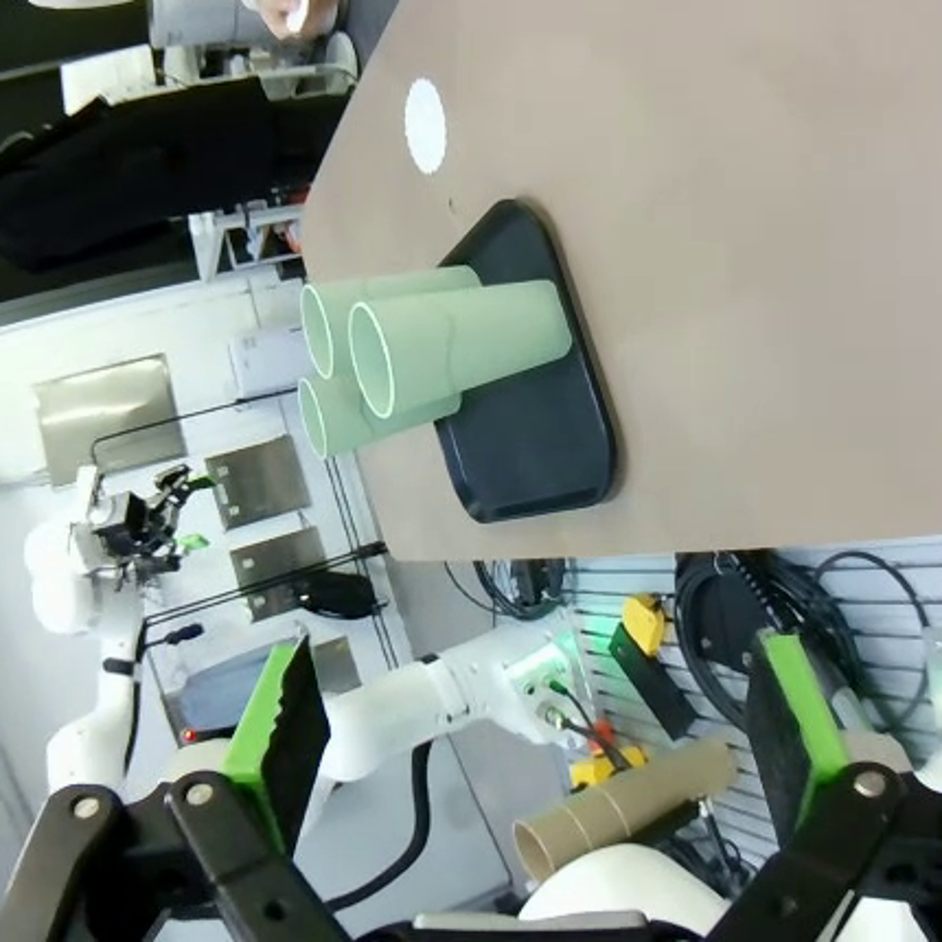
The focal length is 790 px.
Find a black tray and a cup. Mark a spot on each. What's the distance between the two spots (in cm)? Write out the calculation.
Black tray: pixel (531, 443), depth ~ 72.9 cm
Cup: pixel (423, 349), depth ~ 54.7 cm
Offset across the image ~ 10.3 cm
Depth offset = 72.9 - 54.7 = 18.2 cm
Distance = sqrt(offset across the image**2 + depth offset**2) = sqrt(10.3**2 + 18.2**2) = 20.9 cm
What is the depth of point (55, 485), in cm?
381.6
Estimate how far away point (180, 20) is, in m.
2.772
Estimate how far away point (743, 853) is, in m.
0.823
